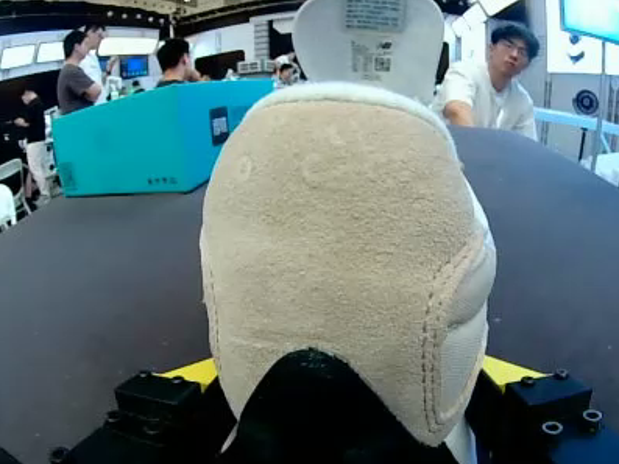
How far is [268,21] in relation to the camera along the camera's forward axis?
19.944ft

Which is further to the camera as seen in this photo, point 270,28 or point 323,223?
point 270,28

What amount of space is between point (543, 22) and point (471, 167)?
514.0 centimetres

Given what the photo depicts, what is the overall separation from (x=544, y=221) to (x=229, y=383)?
323 mm

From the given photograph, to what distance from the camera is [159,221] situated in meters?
0.329

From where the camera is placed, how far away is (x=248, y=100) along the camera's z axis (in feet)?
1.822

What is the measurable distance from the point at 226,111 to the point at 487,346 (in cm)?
47.6

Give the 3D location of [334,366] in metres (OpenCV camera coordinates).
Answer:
(0.004, 0.026, 0.060)

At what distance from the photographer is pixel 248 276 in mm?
66

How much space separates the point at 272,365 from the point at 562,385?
7.0cm

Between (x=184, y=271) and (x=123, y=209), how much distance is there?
0.209 metres

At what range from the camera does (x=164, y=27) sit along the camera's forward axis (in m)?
6.451

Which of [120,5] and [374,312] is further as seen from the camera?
[120,5]

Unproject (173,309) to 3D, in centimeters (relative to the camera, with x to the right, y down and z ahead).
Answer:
(-8.8, 4.8, 19.5)

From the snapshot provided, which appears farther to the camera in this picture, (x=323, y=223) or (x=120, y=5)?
(x=120, y=5)

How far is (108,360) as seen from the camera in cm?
15.1

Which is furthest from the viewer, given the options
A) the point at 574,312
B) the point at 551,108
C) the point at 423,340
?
the point at 551,108

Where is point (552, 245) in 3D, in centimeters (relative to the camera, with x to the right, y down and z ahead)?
(20.6, 1.2, 22.6)

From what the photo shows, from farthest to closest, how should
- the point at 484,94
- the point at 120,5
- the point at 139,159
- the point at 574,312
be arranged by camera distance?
the point at 120,5, the point at 484,94, the point at 139,159, the point at 574,312

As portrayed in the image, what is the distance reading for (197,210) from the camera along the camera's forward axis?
0.349 meters

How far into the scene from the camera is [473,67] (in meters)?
1.098

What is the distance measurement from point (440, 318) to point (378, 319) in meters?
0.012

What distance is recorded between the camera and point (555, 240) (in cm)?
23.3
